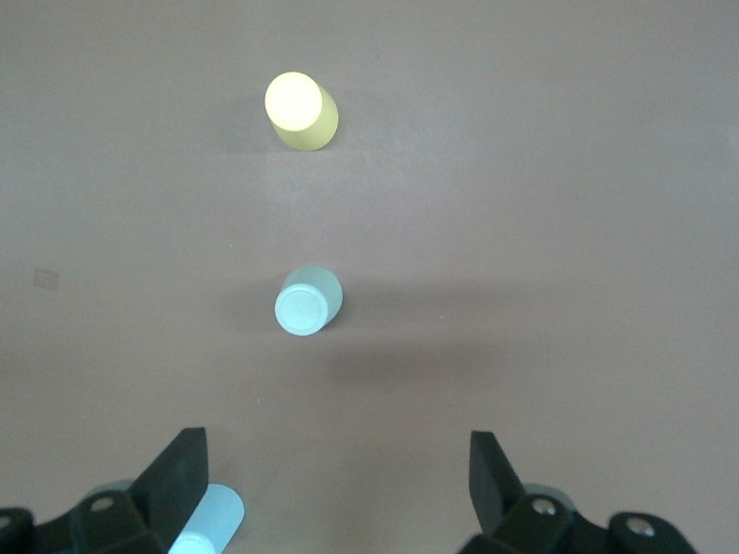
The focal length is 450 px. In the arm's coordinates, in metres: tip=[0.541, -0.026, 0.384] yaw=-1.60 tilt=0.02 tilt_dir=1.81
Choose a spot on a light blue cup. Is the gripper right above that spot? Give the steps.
Light blue cup: at (312, 294)
Where the gripper would land: (366, 289)
Gap right in the picture ≈ -0.055 m
Gap up in the picture ≈ 0.006 m
Picture right, in the arm's axes = (cos(yaw), sin(yaw)) = (cos(-1.60), sin(-1.60)) = (-0.029, -1.000)
Picture up, in the arm's axes = (-sin(yaw), cos(yaw)) = (1.000, -0.029)
Move = gap right × picture right + gap up × picture up = -0.055 × (-0.029, -1.000) + 0.006 × (1.000, -0.029) = (0.008, 0.055) m
Goal = tip + move = (0.541, -0.026) + (0.008, 0.055) = (0.549, 0.029) m
Length of the move = √(0.008² + 0.055²) = 0.056 m
Lined up (within 0.02 m)? 0.056 ≥ 0.02, so no
